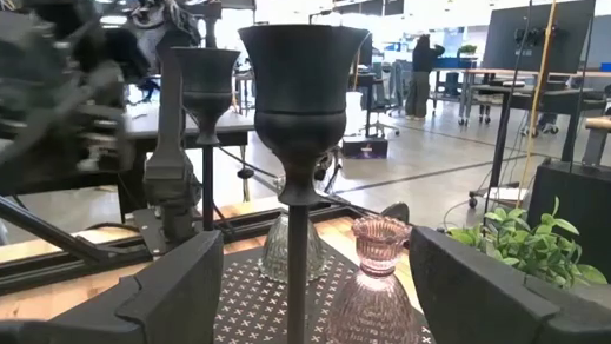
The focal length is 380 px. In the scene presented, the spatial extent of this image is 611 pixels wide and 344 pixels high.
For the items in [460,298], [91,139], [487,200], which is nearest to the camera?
[460,298]

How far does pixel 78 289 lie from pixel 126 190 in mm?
500

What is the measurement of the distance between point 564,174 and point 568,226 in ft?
6.923

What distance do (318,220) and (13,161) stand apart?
0.632 metres

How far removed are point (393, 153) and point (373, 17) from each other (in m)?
2.052

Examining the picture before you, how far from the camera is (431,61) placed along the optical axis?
5438 mm

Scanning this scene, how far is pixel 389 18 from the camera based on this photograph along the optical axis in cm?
544.3

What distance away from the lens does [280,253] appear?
0.368m

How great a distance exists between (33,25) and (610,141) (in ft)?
10.331

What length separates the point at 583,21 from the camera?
7.751 feet

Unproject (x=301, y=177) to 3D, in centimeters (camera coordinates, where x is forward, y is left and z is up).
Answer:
(10.1, 0.1, -0.1)

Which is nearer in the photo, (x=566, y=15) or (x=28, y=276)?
(x=28, y=276)

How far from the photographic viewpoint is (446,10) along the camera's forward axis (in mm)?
5359

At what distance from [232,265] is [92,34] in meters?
0.262

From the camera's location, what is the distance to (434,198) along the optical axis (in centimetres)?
341.4

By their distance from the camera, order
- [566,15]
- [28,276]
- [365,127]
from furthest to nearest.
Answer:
[365,127]
[566,15]
[28,276]

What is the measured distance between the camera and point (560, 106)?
259.3 cm

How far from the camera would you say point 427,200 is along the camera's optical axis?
3.351 metres

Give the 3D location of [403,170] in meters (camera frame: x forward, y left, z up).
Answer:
(4.194, -1.045, 0.016)

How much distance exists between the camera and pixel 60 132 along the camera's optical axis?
29.2cm

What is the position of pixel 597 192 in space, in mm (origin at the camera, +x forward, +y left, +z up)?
(2102, -1541, -110)

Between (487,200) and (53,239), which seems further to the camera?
(487,200)
